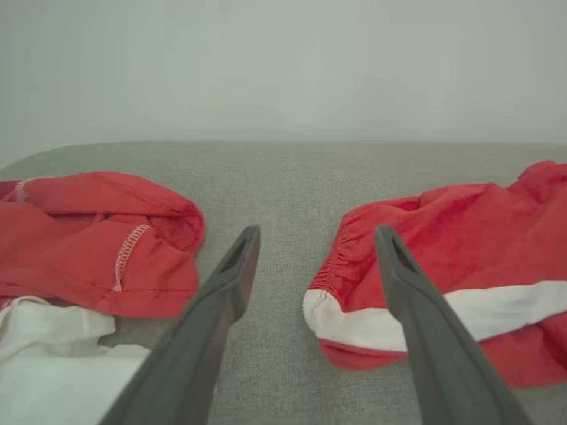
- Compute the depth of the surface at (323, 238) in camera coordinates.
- Approx. 0.241 metres.
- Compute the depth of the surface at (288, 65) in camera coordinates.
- Approx. 0.454 metres.
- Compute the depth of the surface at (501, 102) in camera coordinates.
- Approx. 0.506 metres.
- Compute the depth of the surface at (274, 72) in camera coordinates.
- Approx. 0.461 metres.
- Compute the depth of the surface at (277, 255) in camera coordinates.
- Approx. 0.229 metres.
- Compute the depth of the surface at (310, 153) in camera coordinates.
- Approx. 0.345 metres.
